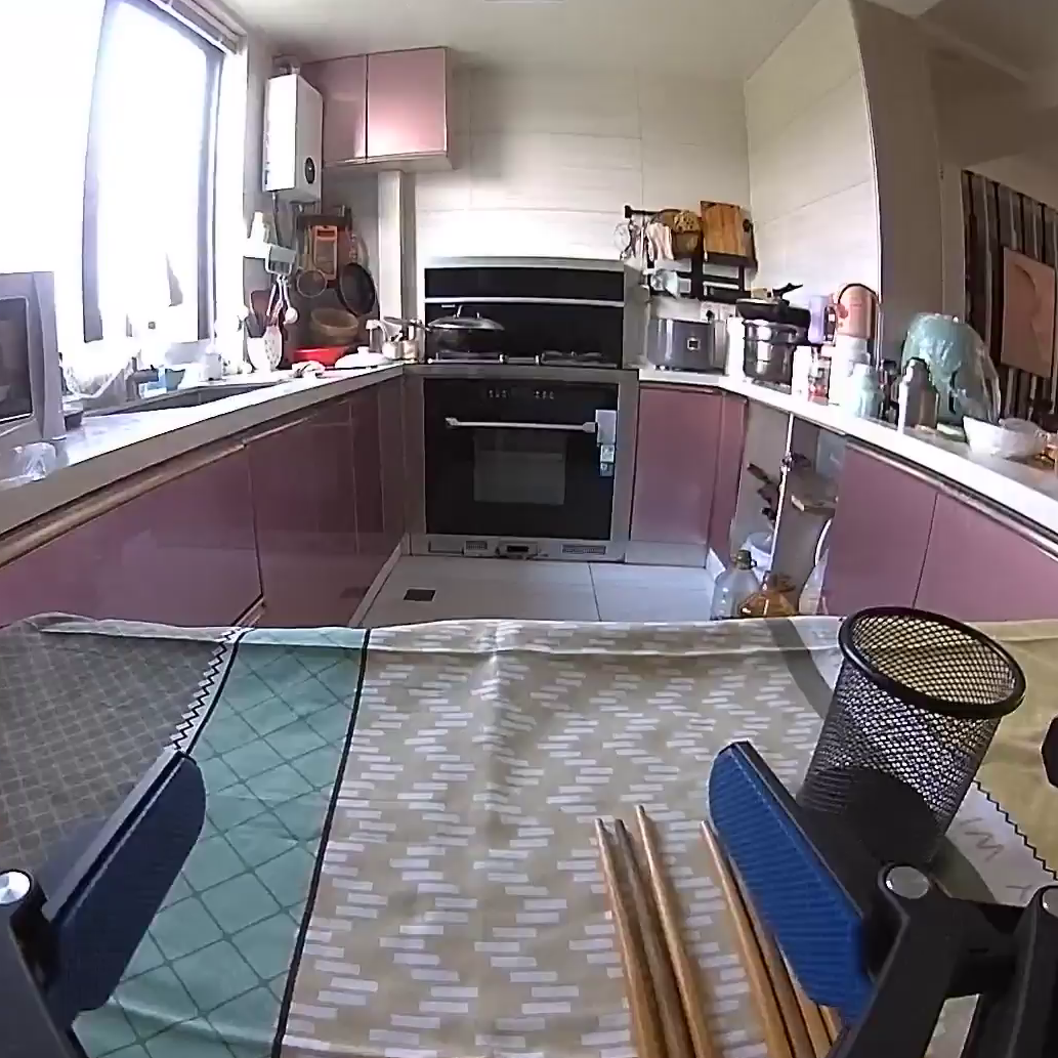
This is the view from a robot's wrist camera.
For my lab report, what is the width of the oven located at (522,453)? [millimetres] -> 850 mm
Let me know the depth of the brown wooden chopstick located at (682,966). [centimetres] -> 18.5 cm
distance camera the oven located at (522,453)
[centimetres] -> 242.2 cm
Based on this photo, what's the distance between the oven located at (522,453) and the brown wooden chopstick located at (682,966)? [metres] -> 2.326 m
